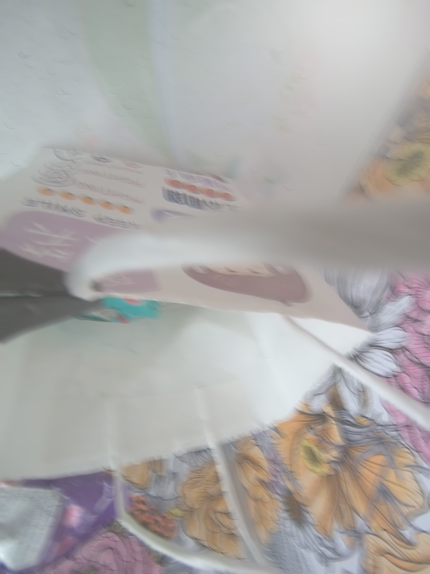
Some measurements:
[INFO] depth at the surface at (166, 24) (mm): 235
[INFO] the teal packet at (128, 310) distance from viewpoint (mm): 257
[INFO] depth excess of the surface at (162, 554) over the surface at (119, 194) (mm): 354
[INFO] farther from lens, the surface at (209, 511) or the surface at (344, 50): surface at (209, 511)
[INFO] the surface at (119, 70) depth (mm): 245
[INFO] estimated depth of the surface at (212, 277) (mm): 118
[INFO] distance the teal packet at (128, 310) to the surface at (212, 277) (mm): 166
